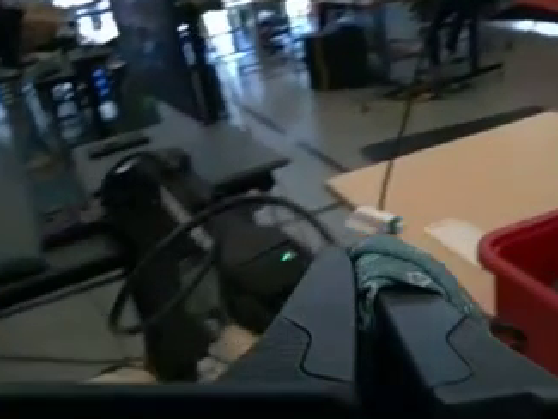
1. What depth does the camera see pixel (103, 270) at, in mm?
1235
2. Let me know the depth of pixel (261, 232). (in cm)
48
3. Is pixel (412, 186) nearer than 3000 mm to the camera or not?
Yes.
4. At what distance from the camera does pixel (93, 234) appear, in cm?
135
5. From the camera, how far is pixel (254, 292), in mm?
426
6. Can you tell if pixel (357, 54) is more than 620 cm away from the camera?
No.
